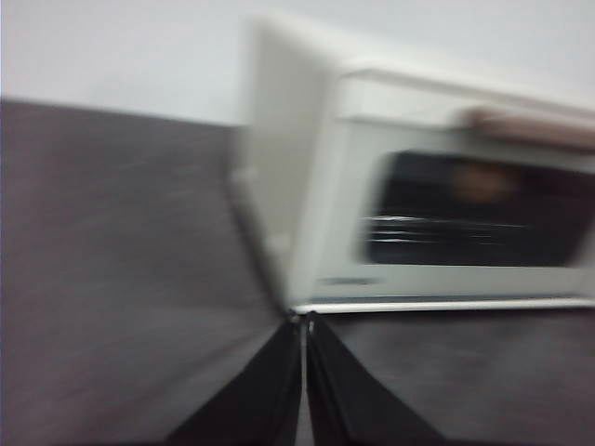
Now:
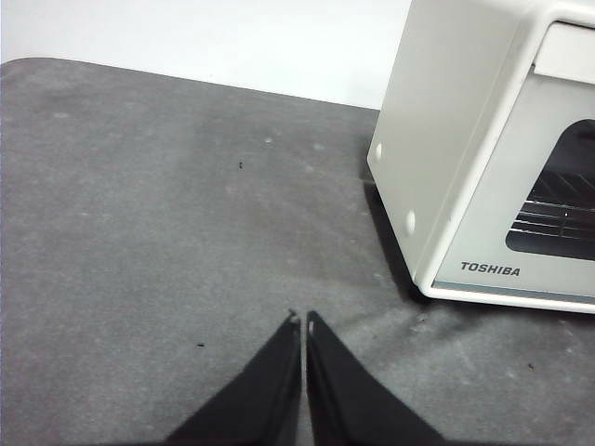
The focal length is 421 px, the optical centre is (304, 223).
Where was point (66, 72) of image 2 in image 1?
out of view
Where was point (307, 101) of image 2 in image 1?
[169, 120]
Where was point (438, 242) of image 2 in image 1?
[298, 263]
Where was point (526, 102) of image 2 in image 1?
[350, 141]
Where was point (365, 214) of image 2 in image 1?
[237, 235]
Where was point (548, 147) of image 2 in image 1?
[374, 174]
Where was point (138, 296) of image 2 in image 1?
out of view
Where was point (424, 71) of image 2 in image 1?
[269, 103]
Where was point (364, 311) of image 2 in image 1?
[242, 335]
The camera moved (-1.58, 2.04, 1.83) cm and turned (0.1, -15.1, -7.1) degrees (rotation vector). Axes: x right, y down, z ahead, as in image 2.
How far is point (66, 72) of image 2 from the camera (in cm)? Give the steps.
Match in image 1: out of view, so can't triangulate
Depth: about 60.9 cm
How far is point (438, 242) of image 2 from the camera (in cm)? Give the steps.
Match in image 1: (298, 263)
Lens distortion: small
Without the rotation = (298, 263) rotated by (-0.1, 15.1, 7.1) degrees = (406, 271)
Shift in x = 406 - 438 = -32 px
Pixels from centre = 406 - 304 = 102 px
Depth = (focal length * move right - pixels from centre * move ahead) / shift = (421 * (-1.58) - 102 * 1.83) / (-32) = (-665.18 - 186.66) / (-32) = -851.84 / (-32) = 26.6 cm
